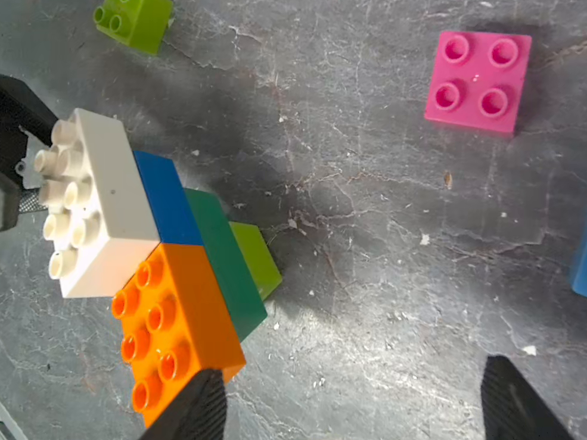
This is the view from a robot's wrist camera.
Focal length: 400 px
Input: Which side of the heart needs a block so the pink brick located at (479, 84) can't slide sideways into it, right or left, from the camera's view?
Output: right
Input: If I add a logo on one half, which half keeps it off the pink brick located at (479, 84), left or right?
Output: left
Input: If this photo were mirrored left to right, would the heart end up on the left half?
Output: no
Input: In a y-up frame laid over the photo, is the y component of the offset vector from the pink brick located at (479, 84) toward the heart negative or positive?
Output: negative
